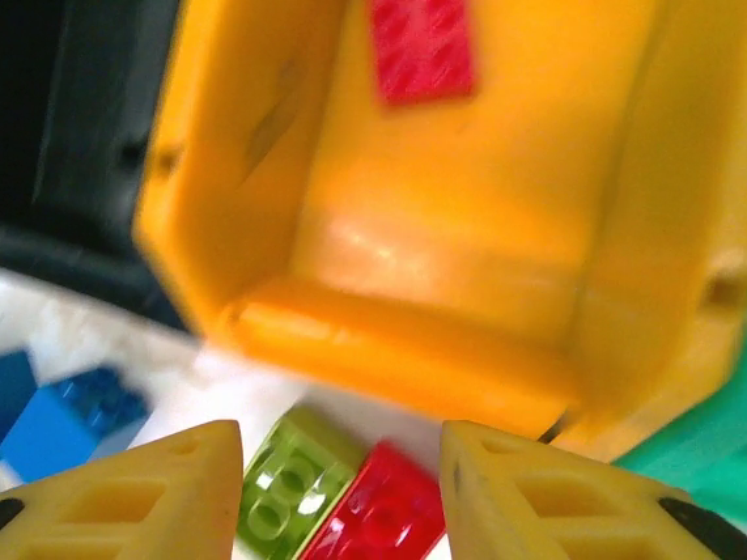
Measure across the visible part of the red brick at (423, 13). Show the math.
Real size ≈ 2.8 cm
Edges: (372, 19), (465, 9)
Apparent size = sqrt((465 - 372)^2 + (19 - 9)^2) = 94 px
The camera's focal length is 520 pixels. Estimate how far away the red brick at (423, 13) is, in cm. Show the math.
Distance = focal length * real size / apparent size = 520 * 2.8 / 94 = 15.5 cm
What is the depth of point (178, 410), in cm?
20.9
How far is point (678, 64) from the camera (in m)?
0.125
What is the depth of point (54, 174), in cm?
21.9
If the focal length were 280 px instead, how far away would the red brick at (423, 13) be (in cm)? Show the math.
Distance = focal length * real size / apparent size = 280 * 2.8 / 94 = 8.3 cm
